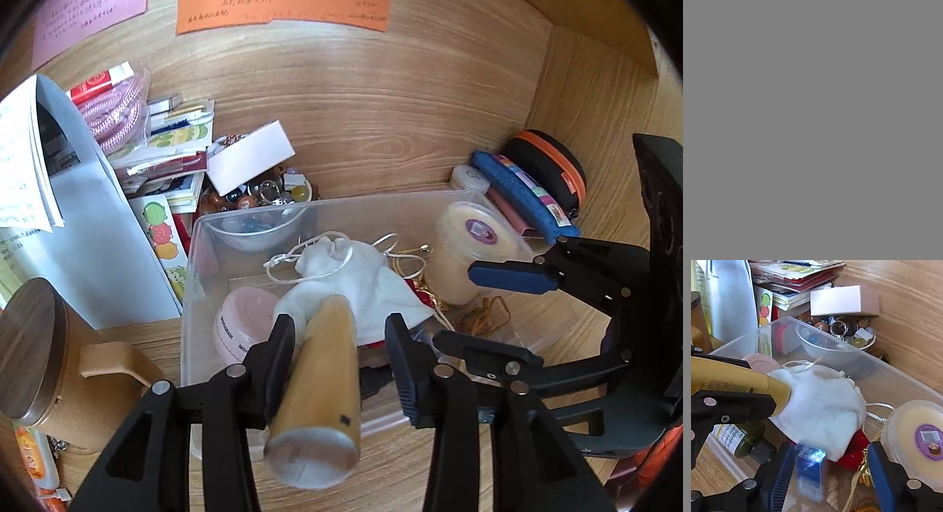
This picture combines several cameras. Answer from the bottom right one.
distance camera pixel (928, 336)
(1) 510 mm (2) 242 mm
2
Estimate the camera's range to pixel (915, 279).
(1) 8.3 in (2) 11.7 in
1
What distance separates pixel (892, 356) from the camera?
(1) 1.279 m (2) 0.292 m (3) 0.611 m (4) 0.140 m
2
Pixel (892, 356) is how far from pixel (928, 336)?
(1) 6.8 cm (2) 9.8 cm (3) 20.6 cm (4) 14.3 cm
1
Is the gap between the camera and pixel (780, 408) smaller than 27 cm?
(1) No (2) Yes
2
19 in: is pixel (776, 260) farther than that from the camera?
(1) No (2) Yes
1
